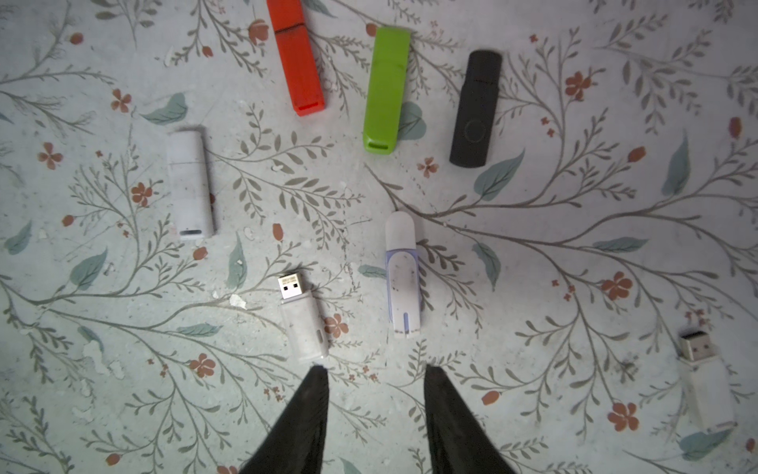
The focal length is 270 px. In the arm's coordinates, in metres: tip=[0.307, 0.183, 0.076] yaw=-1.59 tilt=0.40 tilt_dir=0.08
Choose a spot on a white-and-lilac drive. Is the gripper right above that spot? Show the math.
White-and-lilac drive: at (403, 275)
Where the gripper would land: (381, 314)
Gap right in the image ≈ 0.012 m
Gap up in the image ≈ 0.024 m
Image right, in the arm's axes = (cos(yaw), sin(yaw)) = (cos(-1.59), sin(-1.59)) = (-0.019, -1.000)
Image up, in the arm's axes = (-sin(yaw), cos(yaw)) = (1.000, -0.019)
Move = gap right × image right + gap up × image up = 0.012 × (-0.019, -1.000) + 0.024 × (1.000, -0.019) = (0.024, -0.012) m
New position = tip + move = (0.307, 0.183) + (0.024, -0.012) = (0.331, 0.171) m
Distance to move = √(0.024² + (-0.012)²) = 0.027 m
Lined up (within 0.02 m)? 0.027 ≥ 0.02, so no
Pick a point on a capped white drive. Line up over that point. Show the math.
Capped white drive: at (190, 184)
Where the gripper would land: (381, 314)
Gap right in the image ≈ -0.111 m
Gap up in the image ≈ 0.071 m
Image right, in the arm's axes = (cos(yaw), sin(yaw)) = (cos(-1.59), sin(-1.59)) = (-0.019, -1.000)
Image up, in the arm's axes = (-sin(yaw), cos(yaw)) = (1.000, -0.019)
Move = gap right × image right + gap up × image up = -0.111 × (-0.019, -1.000) + 0.071 × (1.000, -0.019) = (0.073, 0.110) m
New position = tip + move = (0.307, 0.183) + (0.073, 0.110) = (0.380, 0.293) m
Distance to move = √(0.073² + 0.110²) = 0.132 m
Lined up to begin with (within 0.02 m)? 0.132 ≥ 0.02, so no
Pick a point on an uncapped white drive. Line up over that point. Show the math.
Uncapped white drive: at (301, 316)
Where the gripper would land: (381, 314)
Gap right in the image ≈ -0.047 m
Gap up in the image ≈ 0.000 m
Image right, in the arm's axes = (cos(yaw), sin(yaw)) = (cos(-1.59), sin(-1.59)) = (-0.019, -1.000)
Image up, in the arm's axes = (-sin(yaw), cos(yaw)) = (1.000, -0.019)
Move = gap right × image right + gap up × image up = -0.047 × (-0.019, -1.000) + 0.000 × (1.000, -0.019) = (0.001, 0.047) m
New position = tip + move = (0.307, 0.183) + (0.001, 0.047) = (0.308, 0.230) m
Distance to move = √(0.001² + 0.047²) = 0.047 m
Lined up to begin with (within 0.02 m)? 0.047 ≥ 0.02, so no
